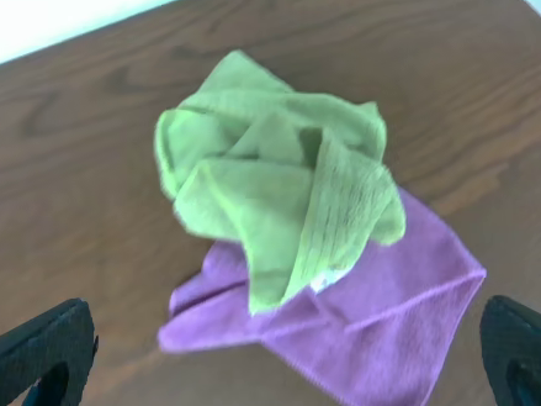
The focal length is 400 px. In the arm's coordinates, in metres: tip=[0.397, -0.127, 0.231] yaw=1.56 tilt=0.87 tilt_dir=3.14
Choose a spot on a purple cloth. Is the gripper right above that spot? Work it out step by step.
Purple cloth: pixel (362, 336)
Spot straight below the gripper: (283, 356)
Gap right in the picture ≈ 0.061 m
Gap up in the picture ≈ 0.015 m
Picture right, in the arm's axes = (cos(yaw), sin(yaw)) = (cos(1.56), sin(1.56)) = (0.011, 1.000)
Picture up, in the arm's axes = (-sin(yaw), cos(yaw)) = (-1.000, 0.011)
Move = gap right · picture right + gap up · picture up = 0.061 · (0.011, 1.000) + 0.015 · (-1.000, 0.011) = (-0.014, 0.061) m
Target = tip + move = (0.397, -0.127) + (-0.014, 0.061) = (0.383, -0.066) m
Distance to move = √((-0.014)² + 0.061²) = 0.063 m
Lined up (within 0.02 m)? 0.063 ≥ 0.02, so no
